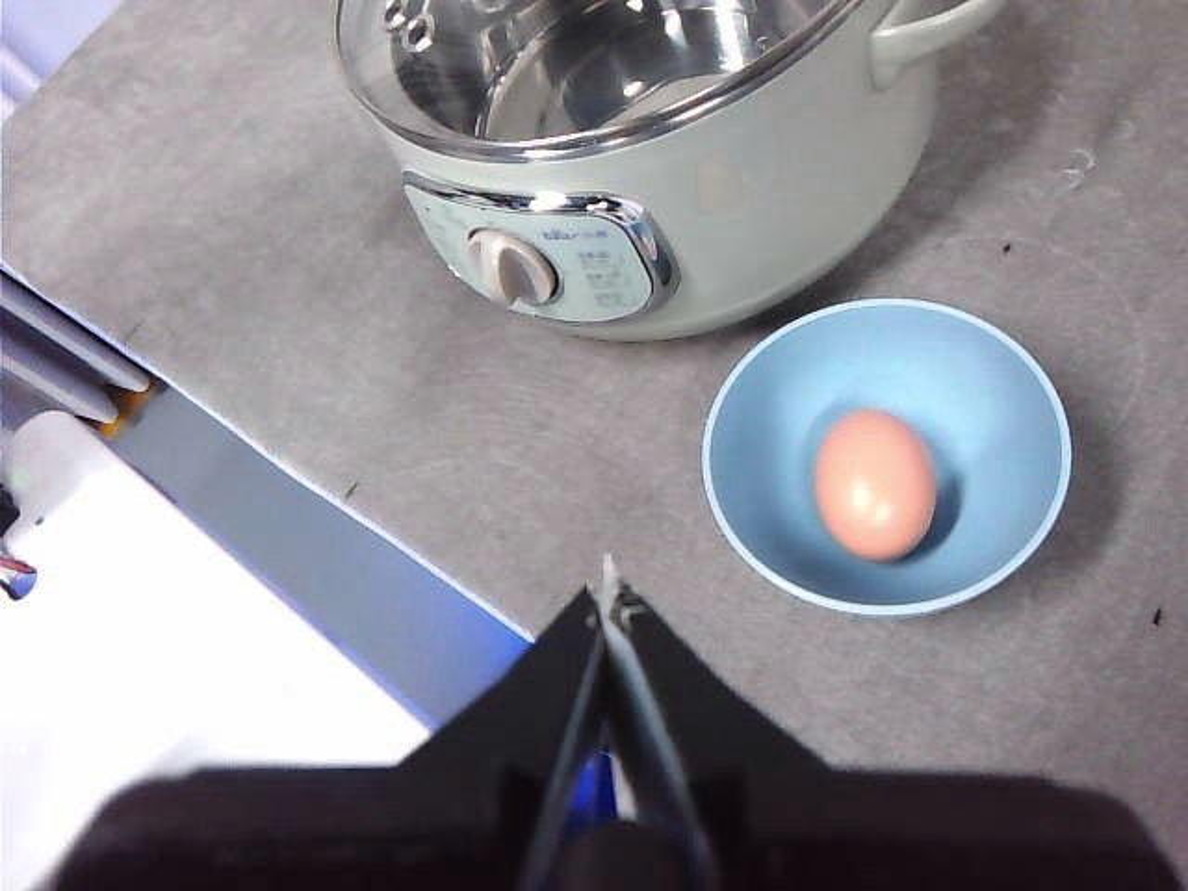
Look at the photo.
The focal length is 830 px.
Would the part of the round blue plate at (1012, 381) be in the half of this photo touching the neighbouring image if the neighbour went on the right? Yes.
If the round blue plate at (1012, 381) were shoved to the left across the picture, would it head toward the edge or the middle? The middle.
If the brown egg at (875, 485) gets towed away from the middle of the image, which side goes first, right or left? Right.
